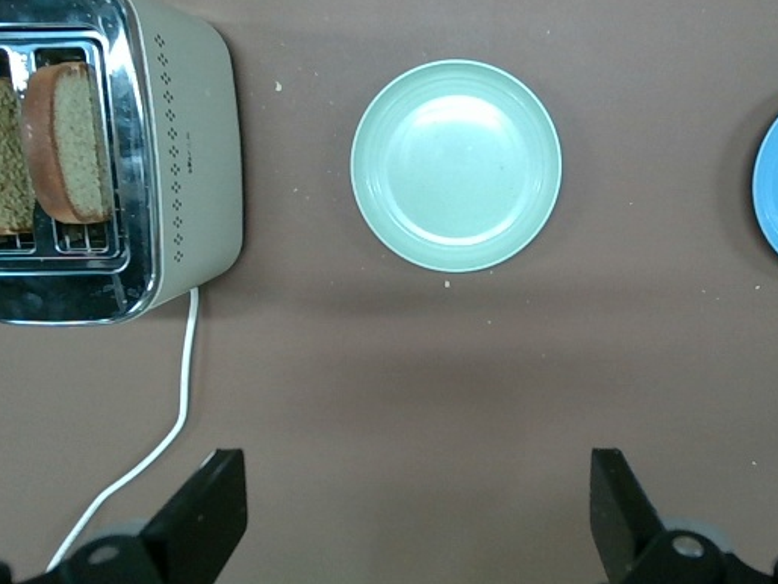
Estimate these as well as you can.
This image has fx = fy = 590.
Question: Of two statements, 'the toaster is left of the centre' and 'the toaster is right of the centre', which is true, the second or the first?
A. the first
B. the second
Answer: A.

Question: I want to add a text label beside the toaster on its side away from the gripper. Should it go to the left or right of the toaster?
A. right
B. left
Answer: B.

